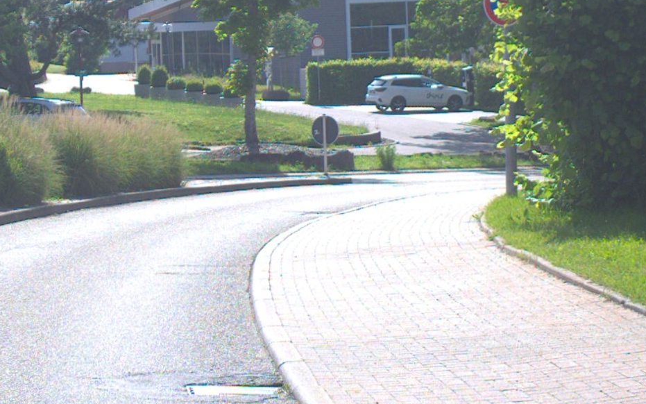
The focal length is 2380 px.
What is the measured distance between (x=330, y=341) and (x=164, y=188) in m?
22.9

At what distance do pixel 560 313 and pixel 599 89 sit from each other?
25.3 ft

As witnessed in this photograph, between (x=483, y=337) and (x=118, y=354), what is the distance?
2142 mm

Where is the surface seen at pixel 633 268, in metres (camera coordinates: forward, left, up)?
(16.79, -2.17, -0.46)

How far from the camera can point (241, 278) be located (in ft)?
65.2

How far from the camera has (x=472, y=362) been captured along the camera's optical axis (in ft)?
42.5

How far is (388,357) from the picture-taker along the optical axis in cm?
1327

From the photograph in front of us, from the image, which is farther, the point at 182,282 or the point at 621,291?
the point at 182,282

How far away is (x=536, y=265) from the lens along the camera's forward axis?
1874cm

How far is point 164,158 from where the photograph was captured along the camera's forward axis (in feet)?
121

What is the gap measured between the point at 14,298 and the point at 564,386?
7023mm

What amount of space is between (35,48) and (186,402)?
61.1 m

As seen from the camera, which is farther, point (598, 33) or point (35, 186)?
point (35, 186)

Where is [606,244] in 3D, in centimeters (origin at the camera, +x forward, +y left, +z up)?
(1973, -233, -35)

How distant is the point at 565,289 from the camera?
53.6 feet

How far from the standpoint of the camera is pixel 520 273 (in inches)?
719

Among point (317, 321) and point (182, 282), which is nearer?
point (317, 321)

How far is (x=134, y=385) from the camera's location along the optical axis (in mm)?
12497

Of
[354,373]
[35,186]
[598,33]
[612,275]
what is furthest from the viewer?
[35,186]

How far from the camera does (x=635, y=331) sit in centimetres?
1352

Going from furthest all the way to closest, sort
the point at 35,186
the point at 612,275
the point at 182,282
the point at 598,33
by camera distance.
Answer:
the point at 35,186
the point at 598,33
the point at 182,282
the point at 612,275

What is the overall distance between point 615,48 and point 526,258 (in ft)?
10.5

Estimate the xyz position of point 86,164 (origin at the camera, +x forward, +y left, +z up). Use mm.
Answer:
(33956, 3383, 524)
